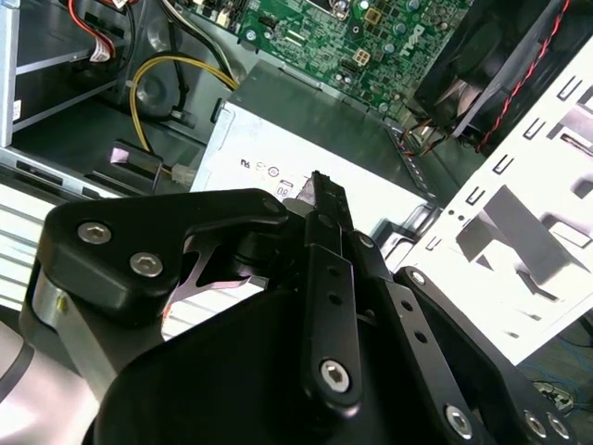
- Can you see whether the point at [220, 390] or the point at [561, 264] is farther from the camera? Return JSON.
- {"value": "point at [561, 264]"}
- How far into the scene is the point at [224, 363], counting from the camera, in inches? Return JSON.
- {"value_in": 2.6}
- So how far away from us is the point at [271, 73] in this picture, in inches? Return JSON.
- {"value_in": 12.0}
